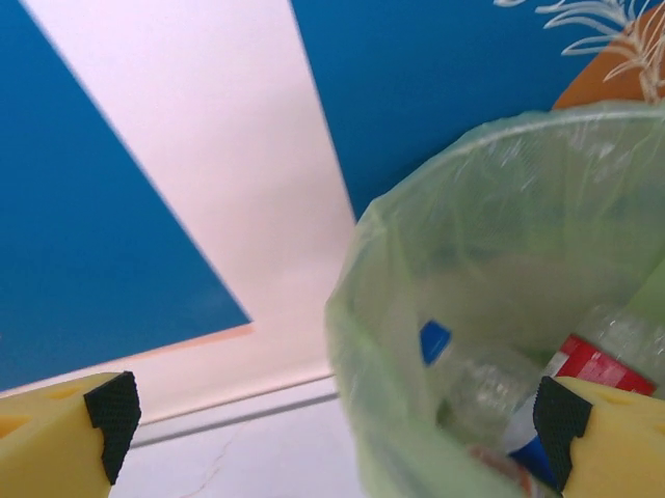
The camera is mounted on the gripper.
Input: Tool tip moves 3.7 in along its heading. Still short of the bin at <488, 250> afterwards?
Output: Yes.
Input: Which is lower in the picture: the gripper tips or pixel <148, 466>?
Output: Pixel <148, 466>.
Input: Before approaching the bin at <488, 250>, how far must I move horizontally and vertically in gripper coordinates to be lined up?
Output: Right: 12.0 cm, down: 7.2 cm.
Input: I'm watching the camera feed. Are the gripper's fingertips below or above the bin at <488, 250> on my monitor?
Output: Below.
